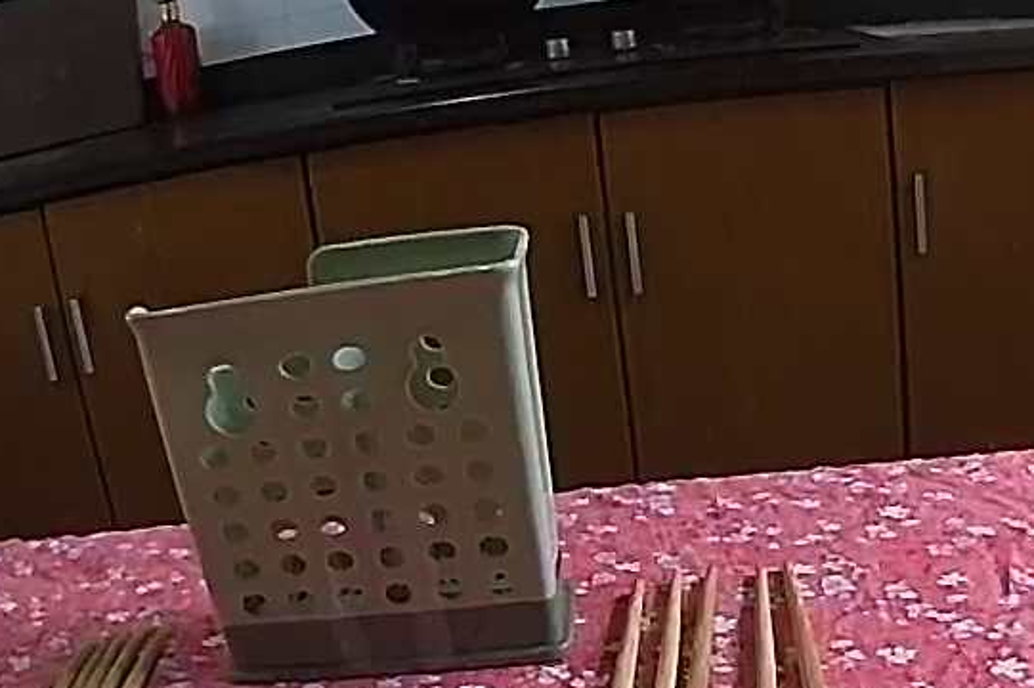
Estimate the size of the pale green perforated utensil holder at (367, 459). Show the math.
Physical span ≈ 15.5 cm
Edges: (326, 248), (375, 675)
Span in the image = √((375 - 326)² + (675 - 248)²) = 430 px
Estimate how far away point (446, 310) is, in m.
0.358
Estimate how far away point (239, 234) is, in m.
1.441
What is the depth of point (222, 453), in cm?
38.0
